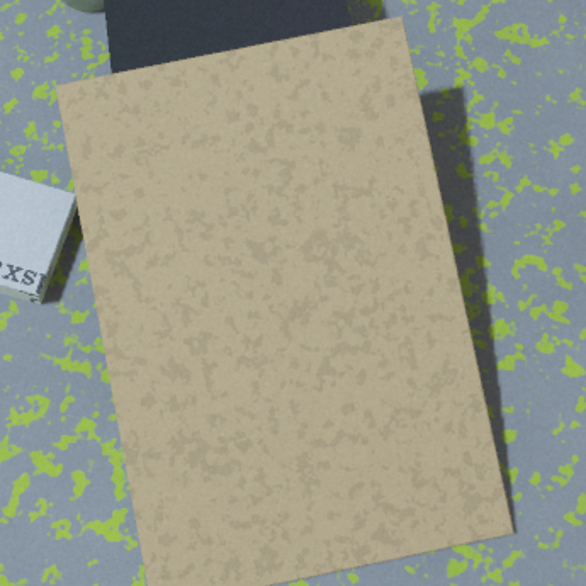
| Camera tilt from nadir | 22 degrees |
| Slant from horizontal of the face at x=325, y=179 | 20 degrees |
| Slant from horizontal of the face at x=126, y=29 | 0 degrees |
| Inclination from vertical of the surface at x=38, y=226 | 73 degrees |
